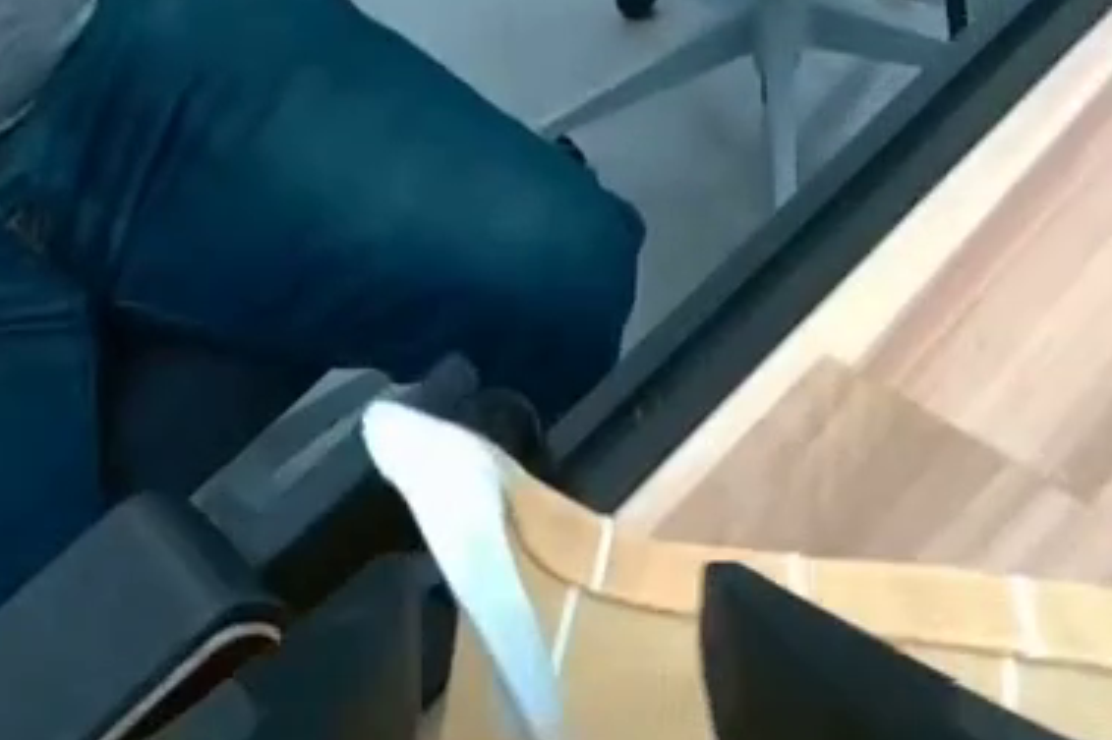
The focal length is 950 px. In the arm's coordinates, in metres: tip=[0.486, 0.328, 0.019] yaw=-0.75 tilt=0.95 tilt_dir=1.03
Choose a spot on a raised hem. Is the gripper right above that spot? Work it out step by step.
Raised hem: at (485, 594)
Where the gripper would land: (607, 672)
Offset right in the image: about -0.011 m
Offset up in the image: about 0.005 m
Image right, in the arm's axes = (cos(yaw), sin(yaw)) = (cos(-0.75), sin(-0.75)) = (0.732, -0.682)
Image up, in the arm's axes = (-sin(yaw), cos(yaw)) = (0.682, 0.732)
Move = offset right * image right + offset up * image up = -0.011 * (0.732, -0.682) + 0.005 * (0.682, 0.732) = (-0.005, 0.011) m
New position = tip + move = (0.486, 0.328) + (-0.005, 0.011) = (0.481, 0.339) m
Length of the move = sqrt((-0.005)^2 + 0.011^2) = 0.012 m
Lined up (within 0.02 m)? 0.012 < 0.02, so yes
